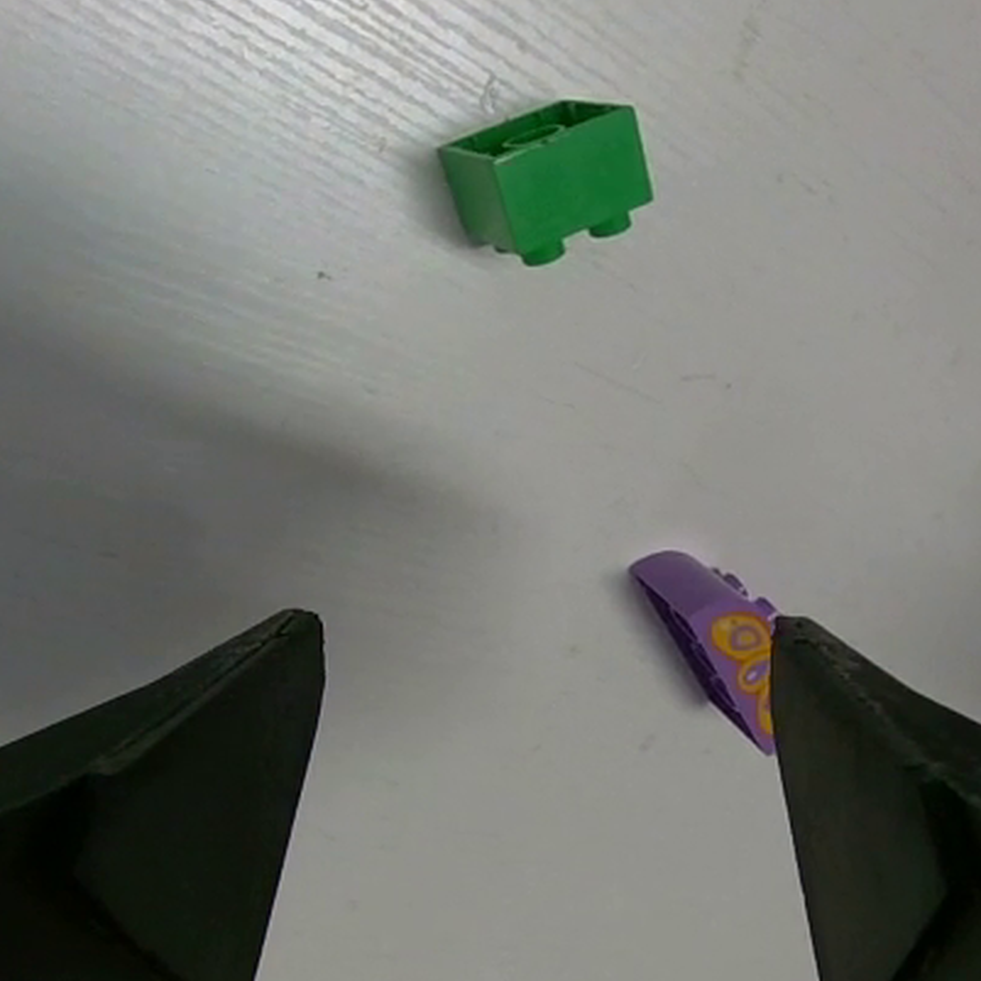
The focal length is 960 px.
Operator: The bright green lego at (554, 174): how far in front of the fingers, along the direction the hand points? Measure in meters. Answer in a sentence.
Robot: Along the gripper's pointing direction, the bright green lego at (554, 174) lies ahead of the fingertips by 0.087 meters.
Operator: is it lined up with the bright green lego at (554, 174) within 0.048 meters or not
(Y/N)
Robot: Y.
